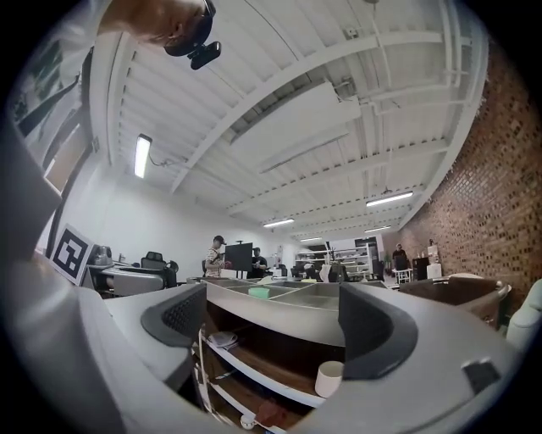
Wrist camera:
**Question:** Measured from the camera, is the surface at (x=301, y=209) farther than the surface at (x=378, y=140)?
**Answer:** yes

**Question:** Which of the surface at (x=315, y=208) and the surface at (x=185, y=189) is the camera farther from? Reply in plain English.
**Answer:** The surface at (x=315, y=208) is more distant.

**Question:** Find the distance between the surface at (x=268, y=150) and the camera. Reply in plain English.
**Answer:** 5.3 ft or so.

